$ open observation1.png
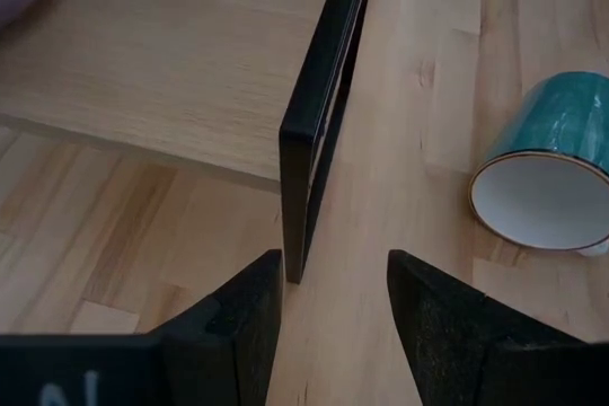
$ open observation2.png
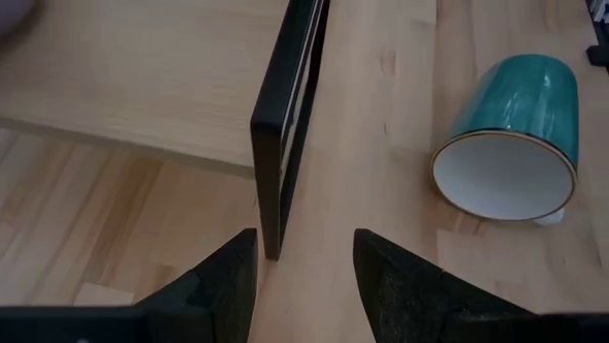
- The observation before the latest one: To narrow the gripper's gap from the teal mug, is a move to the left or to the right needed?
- right
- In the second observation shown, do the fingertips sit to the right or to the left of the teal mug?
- left
